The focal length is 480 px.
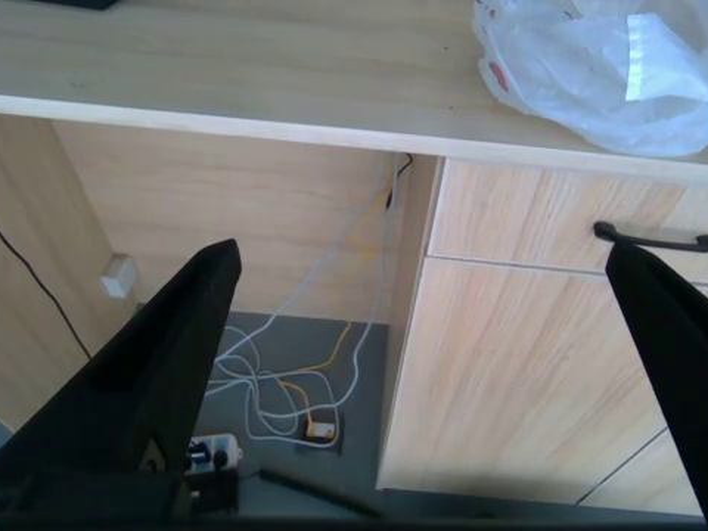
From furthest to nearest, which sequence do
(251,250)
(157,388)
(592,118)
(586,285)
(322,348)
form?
(322,348) > (251,250) > (586,285) > (592,118) > (157,388)

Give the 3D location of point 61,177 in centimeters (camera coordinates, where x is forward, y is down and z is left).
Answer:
(110.1, -18.9, 62.8)

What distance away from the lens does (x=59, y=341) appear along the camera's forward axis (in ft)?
3.818

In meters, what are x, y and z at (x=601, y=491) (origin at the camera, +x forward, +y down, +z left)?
(0.980, 0.479, -0.523)

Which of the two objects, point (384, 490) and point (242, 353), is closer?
point (384, 490)

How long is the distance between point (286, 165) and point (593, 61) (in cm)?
80.4

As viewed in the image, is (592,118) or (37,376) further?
(37,376)

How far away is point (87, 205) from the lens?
47.22 inches

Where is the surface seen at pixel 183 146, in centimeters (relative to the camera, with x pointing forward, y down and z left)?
(105.1, -24.7, 35.2)

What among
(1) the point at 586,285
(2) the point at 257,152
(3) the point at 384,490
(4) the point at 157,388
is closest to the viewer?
(4) the point at 157,388

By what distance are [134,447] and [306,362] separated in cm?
130.2

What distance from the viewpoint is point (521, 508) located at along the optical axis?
3.440ft

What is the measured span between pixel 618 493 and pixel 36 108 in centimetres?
116.7

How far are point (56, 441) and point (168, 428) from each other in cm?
2.0

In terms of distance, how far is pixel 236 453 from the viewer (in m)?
1.189

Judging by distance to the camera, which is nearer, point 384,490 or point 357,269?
point 384,490

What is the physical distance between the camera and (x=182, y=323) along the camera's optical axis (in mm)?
97

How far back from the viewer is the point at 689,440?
0.090 meters

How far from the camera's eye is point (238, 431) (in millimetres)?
1247

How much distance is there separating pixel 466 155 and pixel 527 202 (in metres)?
0.084

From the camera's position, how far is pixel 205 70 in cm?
48.5

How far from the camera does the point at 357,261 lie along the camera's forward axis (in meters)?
1.239

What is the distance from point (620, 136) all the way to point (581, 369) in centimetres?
38.3
